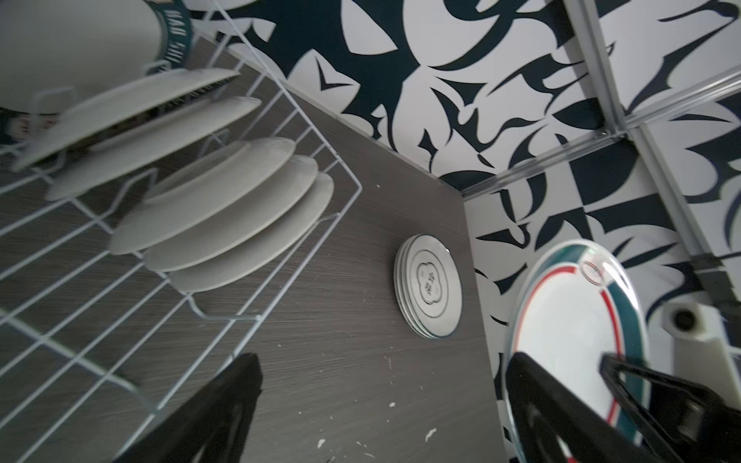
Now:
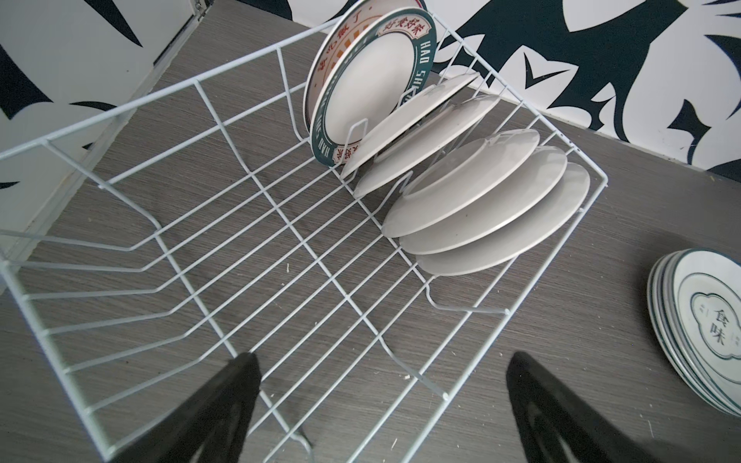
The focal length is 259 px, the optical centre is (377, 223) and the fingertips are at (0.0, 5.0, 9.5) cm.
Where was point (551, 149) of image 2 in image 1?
[307, 160]
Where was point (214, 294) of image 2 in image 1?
out of view
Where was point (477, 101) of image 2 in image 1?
[240, 100]
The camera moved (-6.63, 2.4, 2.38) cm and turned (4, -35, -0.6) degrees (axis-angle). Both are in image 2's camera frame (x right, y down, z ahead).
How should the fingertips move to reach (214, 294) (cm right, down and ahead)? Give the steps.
In image 1: out of view, so can't triangulate
Estimated depth ≈ 27.7 cm
Right of the camera ≈ -17.5 cm
Down from the camera ≈ 7.1 cm
Offset = (right, down, depth) - fingertips = (-17.5, 7.1, 27.7) - (0.0, 5.0, 9.5) = (-17.5, 2.1, 18.2) cm
Between the fingers? no
